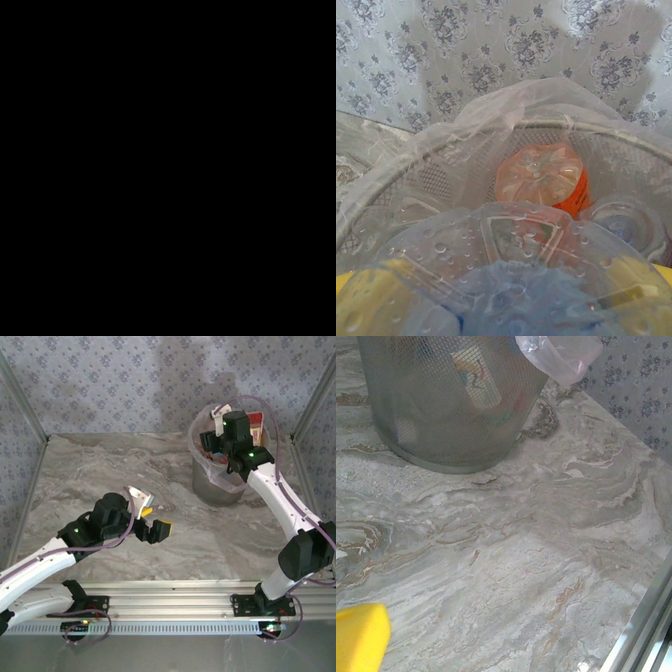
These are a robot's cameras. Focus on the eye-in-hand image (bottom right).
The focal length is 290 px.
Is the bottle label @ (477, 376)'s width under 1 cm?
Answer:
no
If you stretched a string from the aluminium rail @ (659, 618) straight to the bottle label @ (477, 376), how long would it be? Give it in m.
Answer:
0.387 m
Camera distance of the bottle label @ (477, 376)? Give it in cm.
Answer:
28.5 cm
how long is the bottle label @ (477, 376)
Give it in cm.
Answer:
6.7 cm
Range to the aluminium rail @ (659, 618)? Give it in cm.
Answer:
40.0 cm
